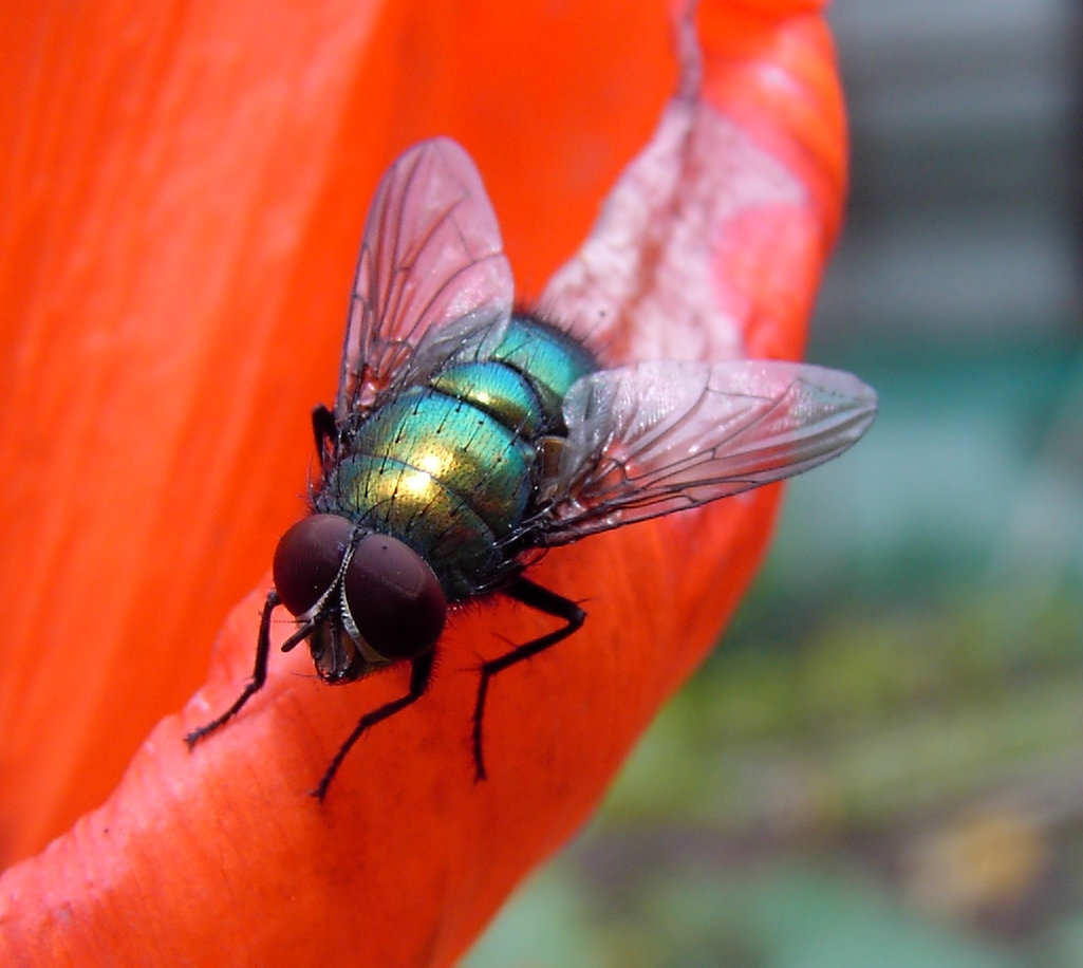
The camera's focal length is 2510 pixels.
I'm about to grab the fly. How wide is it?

0.008 meters

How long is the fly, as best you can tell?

0.013 meters

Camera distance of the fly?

0.041 meters

